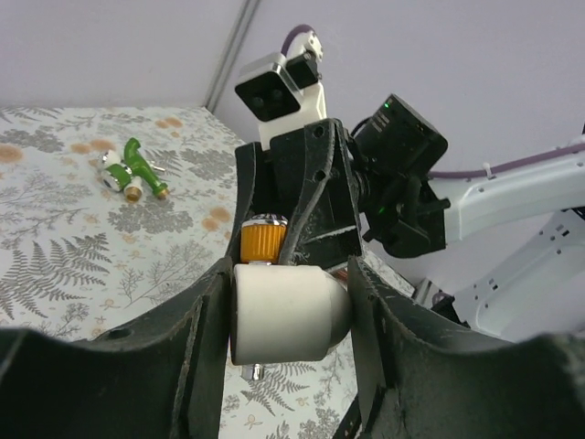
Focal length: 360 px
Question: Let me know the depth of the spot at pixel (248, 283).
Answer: 12.0 cm.

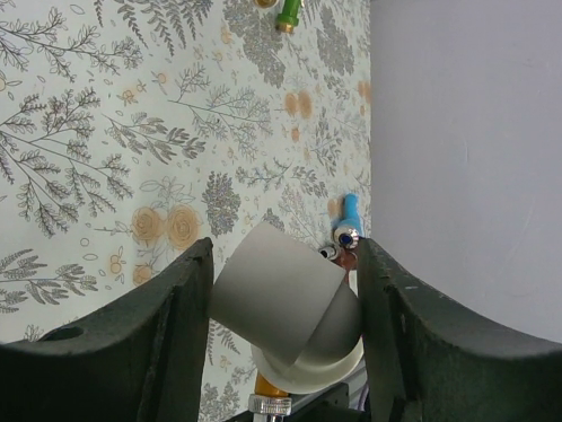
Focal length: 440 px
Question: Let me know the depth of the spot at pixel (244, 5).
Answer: 47.3 cm.

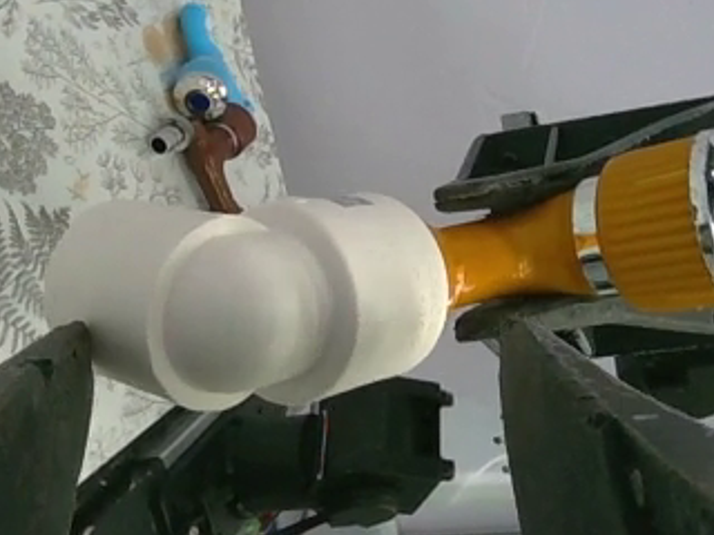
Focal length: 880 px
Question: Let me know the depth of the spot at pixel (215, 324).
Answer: 15.0 cm.

